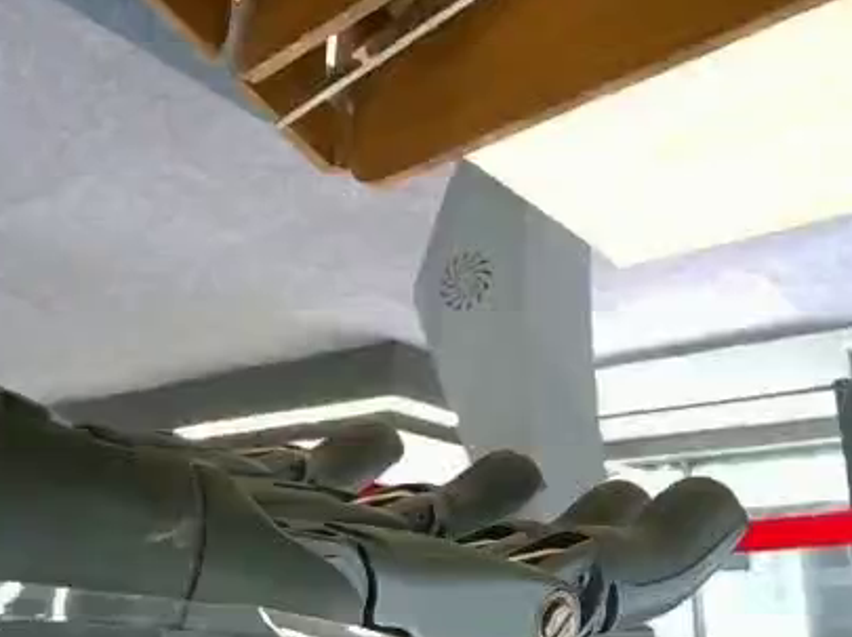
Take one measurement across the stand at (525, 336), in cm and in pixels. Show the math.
True span ≈ 25.8 cm
Edge pixels: (430, 344), (592, 332)
Span in pixels = √((592 - 430)² + (344 - 332)²) = 162 px
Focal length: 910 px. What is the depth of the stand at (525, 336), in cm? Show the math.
Distance = focal length · true span / span in pixels = 910 · 25.8 / 162 = 144.9 cm
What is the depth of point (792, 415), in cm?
384.7
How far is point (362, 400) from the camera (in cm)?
355.0
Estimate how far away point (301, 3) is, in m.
0.183
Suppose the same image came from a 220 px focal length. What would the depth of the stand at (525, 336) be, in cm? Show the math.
Distance = focal length · true span / span in pixels = 220 · 25.8 / 162 = 35.0 cm
